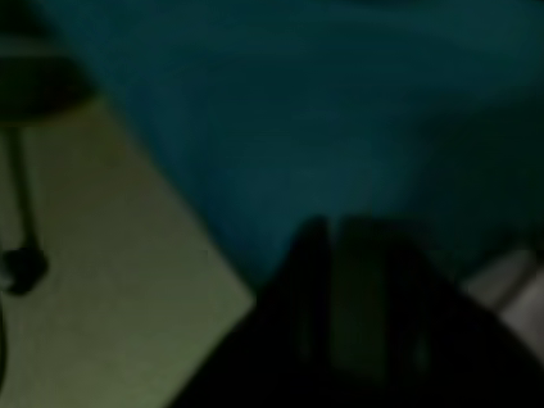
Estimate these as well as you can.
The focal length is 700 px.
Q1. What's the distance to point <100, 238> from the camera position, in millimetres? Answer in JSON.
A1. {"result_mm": 1005}

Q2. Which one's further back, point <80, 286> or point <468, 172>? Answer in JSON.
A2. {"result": "point <80, 286>"}

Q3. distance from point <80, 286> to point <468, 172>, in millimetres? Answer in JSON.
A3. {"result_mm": 895}

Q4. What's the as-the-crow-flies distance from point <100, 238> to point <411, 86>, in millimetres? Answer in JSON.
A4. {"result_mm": 870}

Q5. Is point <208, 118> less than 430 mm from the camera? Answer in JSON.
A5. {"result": true}

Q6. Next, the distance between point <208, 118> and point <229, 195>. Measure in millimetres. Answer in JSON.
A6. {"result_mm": 21}

